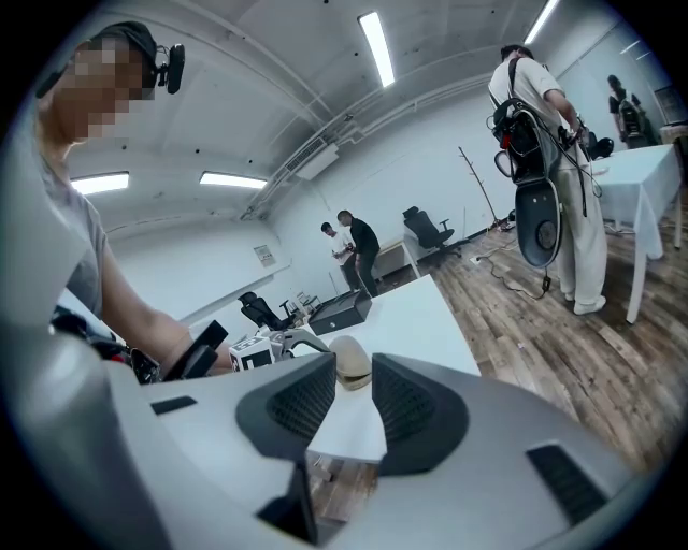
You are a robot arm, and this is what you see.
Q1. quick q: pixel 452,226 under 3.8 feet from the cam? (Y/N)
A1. N

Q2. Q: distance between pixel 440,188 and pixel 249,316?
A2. 12.6 feet

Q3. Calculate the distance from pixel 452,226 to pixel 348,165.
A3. 7.8 feet

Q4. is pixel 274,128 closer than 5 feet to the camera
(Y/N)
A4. N

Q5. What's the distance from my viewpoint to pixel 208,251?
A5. 7.9 feet

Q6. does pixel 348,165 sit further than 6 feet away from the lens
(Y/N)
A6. Y

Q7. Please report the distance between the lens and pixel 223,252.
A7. 8.7 feet

